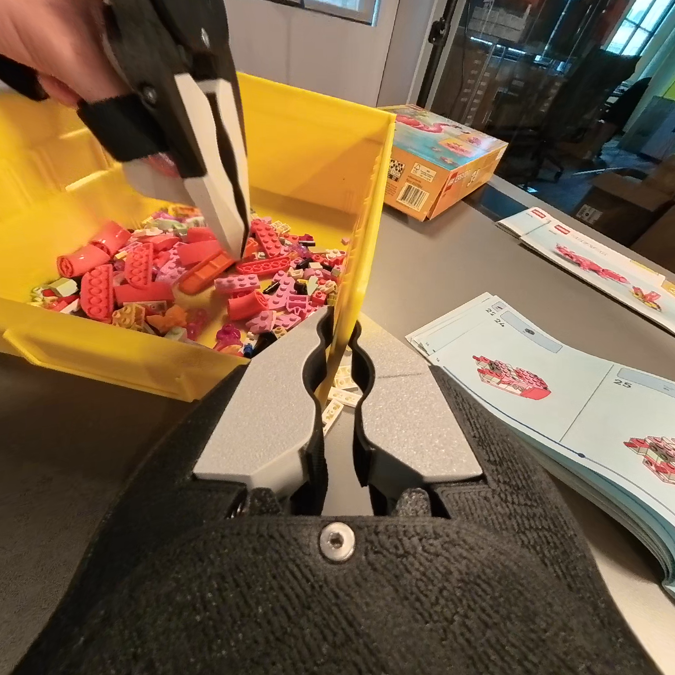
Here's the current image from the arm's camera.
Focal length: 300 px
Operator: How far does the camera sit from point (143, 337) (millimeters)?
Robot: Point (143, 337) sits about 133mm away.
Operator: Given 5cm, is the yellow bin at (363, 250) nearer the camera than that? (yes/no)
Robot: No.
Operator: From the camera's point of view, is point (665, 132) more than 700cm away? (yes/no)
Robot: No.
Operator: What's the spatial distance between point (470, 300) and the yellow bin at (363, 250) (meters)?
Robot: About 0.202m, straight-line.
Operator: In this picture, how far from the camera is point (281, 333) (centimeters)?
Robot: 20.1cm, roughly.
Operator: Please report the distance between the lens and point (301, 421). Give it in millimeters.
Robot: It's roughly 77mm from the lens.
